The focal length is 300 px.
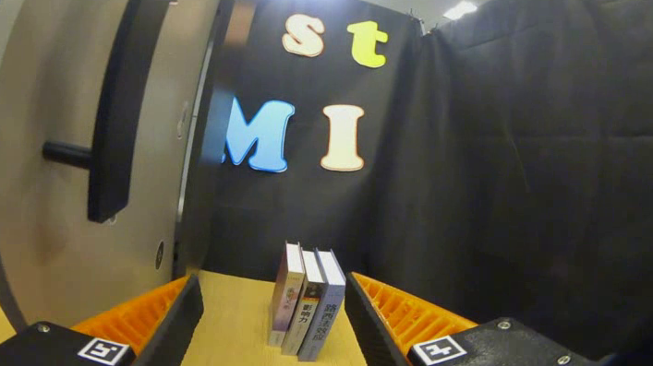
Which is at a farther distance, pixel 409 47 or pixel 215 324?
pixel 409 47

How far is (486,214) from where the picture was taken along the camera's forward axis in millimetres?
630

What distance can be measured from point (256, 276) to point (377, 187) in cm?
46.1

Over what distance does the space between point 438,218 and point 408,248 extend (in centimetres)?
11.7

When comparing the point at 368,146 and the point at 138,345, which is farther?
the point at 368,146

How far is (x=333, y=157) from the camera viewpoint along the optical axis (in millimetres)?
876

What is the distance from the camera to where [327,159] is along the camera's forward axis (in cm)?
87.2

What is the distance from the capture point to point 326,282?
1.152ft

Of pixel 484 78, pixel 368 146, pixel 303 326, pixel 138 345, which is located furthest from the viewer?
pixel 368 146

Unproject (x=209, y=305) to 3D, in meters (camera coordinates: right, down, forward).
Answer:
(-0.202, 0.265, 0.476)

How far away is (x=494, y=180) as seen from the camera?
2.061ft

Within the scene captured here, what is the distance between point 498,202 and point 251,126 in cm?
69.5

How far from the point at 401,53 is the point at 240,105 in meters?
0.652

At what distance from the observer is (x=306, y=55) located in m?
0.880

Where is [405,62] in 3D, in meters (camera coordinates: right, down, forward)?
(0.313, -0.492, 0.991)

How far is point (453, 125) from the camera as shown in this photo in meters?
0.781

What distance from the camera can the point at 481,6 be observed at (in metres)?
0.685

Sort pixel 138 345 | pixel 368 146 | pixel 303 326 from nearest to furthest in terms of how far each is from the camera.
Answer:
1. pixel 138 345
2. pixel 303 326
3. pixel 368 146

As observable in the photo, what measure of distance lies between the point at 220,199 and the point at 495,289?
2.464 ft

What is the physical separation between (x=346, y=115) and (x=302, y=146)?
0.603 feet

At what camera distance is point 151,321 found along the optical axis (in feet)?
0.302

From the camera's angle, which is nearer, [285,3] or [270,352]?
[270,352]

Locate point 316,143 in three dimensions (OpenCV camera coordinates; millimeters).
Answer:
(-29, -133, 872)
